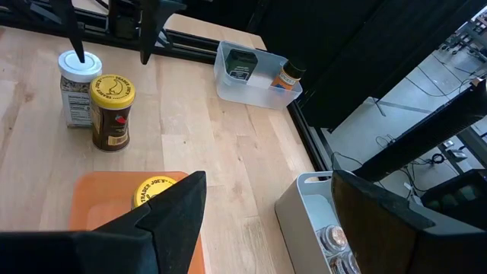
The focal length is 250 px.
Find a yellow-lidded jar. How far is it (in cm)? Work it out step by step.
Location: (156, 183)
Edge pixels: (132, 199), (167, 177)
Span in pixels = sqrt((167 - 132)^2 + (199 - 177)^2) = 41 px
Real span: about 3.7 cm
Distance = focal length * real span / span in pixels = 250 * 3.7 / 41 = 22.6 cm
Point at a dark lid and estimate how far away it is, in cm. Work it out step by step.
Location: (294, 68)
Edge pixels: (287, 62), (303, 75)
Span in pixels = sqrt((303 - 287)^2 + (75 - 62)^2) = 21 px
Real span: about 4.3 cm
Distance = focal length * real span / span in pixels = 250 * 4.3 / 21 = 51.2 cm
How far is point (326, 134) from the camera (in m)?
2.110
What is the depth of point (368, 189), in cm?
8.4
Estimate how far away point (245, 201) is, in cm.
40.0
